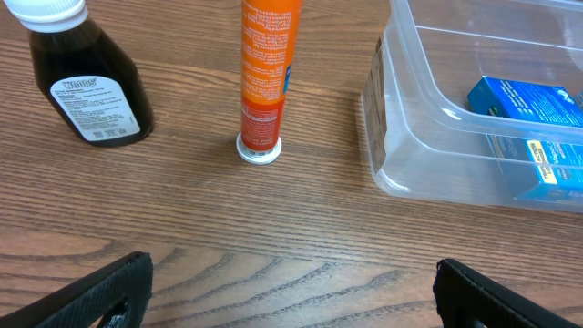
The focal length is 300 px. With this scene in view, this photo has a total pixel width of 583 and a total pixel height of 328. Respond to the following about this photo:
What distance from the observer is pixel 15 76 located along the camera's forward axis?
23.2cm

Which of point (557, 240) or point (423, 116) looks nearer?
point (423, 116)

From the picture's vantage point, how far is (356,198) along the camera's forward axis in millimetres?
218

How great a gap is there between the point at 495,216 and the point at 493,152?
9.2cm

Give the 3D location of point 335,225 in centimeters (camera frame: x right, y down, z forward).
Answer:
(2.9, 4.2, 20.5)

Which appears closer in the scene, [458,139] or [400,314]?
[458,139]

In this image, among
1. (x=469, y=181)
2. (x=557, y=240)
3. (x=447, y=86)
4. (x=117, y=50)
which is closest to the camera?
(x=117, y=50)

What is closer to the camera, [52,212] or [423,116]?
[423,116]

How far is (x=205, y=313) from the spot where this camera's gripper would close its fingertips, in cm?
9.9

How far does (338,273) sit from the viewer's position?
188 mm

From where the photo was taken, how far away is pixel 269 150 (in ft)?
0.704

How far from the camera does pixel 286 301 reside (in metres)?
0.175

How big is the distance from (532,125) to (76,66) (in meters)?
0.233

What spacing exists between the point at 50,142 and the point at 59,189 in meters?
0.041

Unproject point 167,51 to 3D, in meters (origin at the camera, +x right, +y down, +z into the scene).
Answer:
(-0.116, -0.105, 0.271)

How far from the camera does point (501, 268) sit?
206mm

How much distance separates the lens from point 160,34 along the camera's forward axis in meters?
0.282

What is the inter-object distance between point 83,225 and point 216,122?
0.371 feet

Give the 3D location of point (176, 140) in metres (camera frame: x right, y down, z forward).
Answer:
(-0.088, -0.018, 0.222)

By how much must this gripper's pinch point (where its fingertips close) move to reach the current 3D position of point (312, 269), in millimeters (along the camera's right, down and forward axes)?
(13, 32, 92)

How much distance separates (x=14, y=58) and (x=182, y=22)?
142 mm

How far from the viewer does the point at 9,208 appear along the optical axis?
0.179m

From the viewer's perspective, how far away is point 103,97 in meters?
0.171

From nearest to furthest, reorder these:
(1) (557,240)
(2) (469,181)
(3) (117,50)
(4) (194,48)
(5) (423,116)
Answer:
(5) (423,116), (3) (117,50), (2) (469,181), (1) (557,240), (4) (194,48)

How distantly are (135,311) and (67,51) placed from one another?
13.4 cm

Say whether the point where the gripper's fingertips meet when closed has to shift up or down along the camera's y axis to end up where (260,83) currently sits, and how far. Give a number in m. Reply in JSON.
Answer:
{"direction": "up", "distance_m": 0.077}

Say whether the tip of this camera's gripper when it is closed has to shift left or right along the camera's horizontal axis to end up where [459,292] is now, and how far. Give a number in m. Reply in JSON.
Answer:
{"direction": "right", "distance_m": 0.047}
